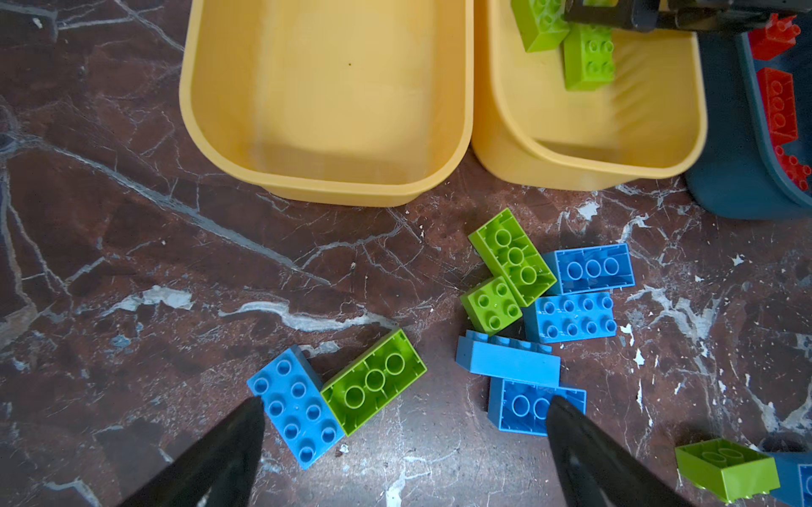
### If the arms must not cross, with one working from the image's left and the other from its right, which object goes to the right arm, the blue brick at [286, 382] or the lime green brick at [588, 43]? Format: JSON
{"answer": "the lime green brick"}

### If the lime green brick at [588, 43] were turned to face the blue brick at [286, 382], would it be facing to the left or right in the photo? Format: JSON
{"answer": "left"}

